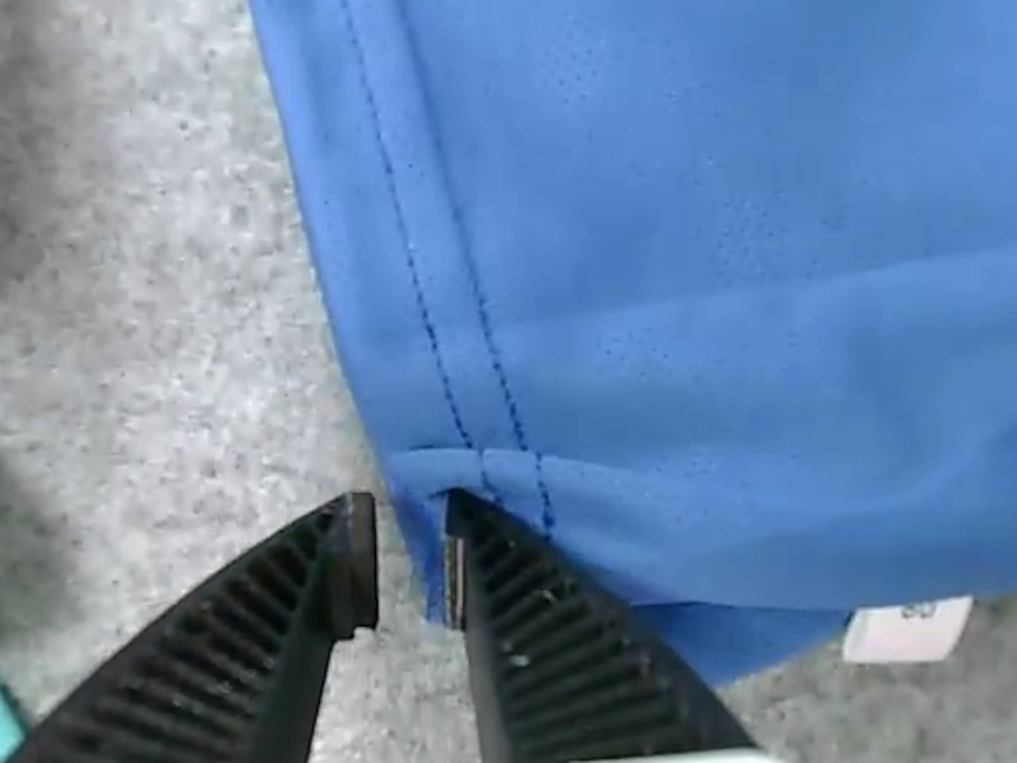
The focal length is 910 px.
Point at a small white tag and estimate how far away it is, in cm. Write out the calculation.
Location: (907, 627)
Edges: (842, 642), (964, 627)
Size in pixels = sqrt((964 - 842)**2 + (642 - 627)**2) = 123 px
Actual size ~ 1.7 cm
Depth = focal length * actual size / size in pixels = 910 * 1.7 / 123 = 12.6 cm
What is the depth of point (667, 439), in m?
0.121
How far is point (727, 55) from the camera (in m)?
0.117
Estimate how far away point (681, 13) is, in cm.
11.7
